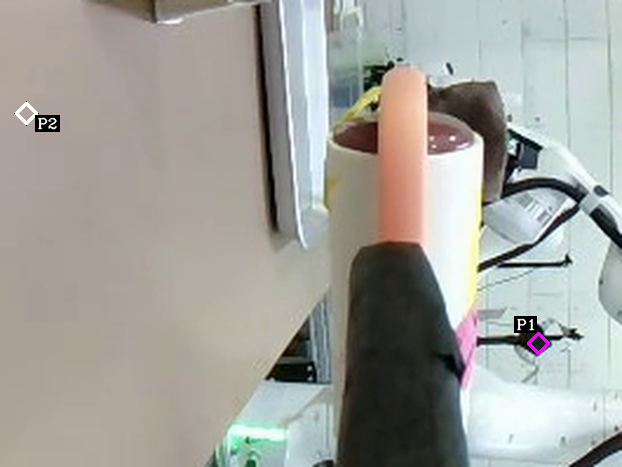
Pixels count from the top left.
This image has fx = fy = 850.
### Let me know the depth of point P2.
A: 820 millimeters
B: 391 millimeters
B

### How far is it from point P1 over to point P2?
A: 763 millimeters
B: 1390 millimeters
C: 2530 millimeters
C

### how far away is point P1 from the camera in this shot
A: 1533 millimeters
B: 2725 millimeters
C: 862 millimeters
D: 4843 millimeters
B

